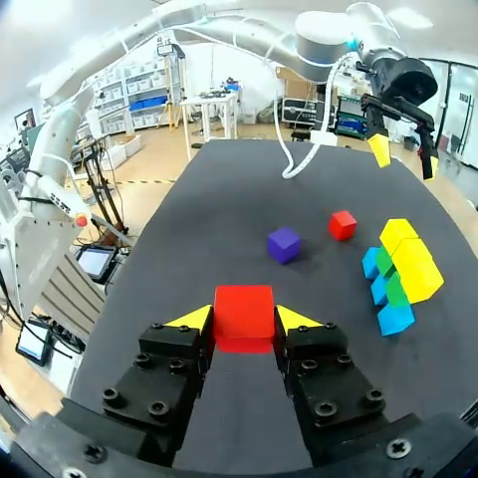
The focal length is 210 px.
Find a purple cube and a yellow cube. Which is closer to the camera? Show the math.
Purple cube: pixel (283, 241), depth ≈ 25.4 cm
Yellow cube: pixel (398, 229), depth ≈ 18.3 cm
Depths: 18.3 < 25.4
Answer: yellow cube
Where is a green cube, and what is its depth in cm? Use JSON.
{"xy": [396, 294], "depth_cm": 17.5}
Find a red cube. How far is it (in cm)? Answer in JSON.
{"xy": [343, 223], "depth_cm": 28.2}
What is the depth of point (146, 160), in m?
2.411
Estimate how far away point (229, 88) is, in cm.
262.5
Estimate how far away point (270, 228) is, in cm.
31.6
